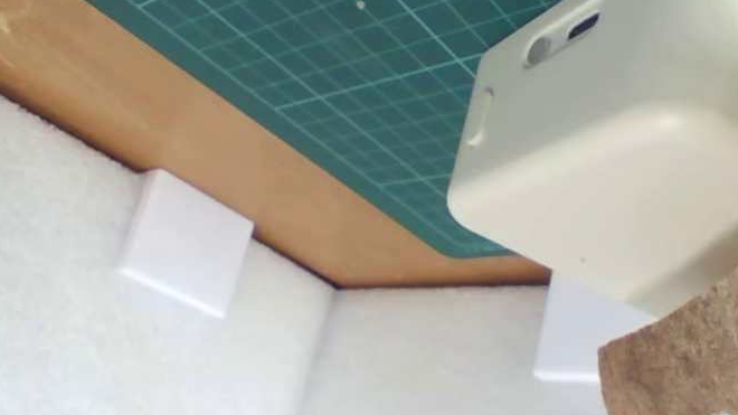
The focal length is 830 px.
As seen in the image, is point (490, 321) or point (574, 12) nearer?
point (574, 12)

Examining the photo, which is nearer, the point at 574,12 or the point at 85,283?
the point at 574,12

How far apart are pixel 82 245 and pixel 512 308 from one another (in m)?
0.246

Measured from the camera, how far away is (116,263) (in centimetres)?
47.4

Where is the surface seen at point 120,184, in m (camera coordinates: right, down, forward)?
(-0.142, -0.013, 0.480)

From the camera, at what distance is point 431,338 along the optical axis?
510 millimetres

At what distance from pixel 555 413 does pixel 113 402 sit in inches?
9.77

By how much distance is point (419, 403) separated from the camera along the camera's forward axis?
1.616 feet

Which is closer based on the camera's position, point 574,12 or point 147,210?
point 574,12

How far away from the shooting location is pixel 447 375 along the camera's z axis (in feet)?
1.603

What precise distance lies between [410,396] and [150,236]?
0.600ft

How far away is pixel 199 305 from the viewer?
50.3cm

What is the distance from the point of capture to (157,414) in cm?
48.5

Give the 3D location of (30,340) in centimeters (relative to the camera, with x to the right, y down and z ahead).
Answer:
(-17.9, 7.0, 43.7)

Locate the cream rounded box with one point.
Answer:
[646, 161]

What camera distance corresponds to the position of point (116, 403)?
0.468m

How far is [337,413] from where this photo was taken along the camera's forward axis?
0.535m
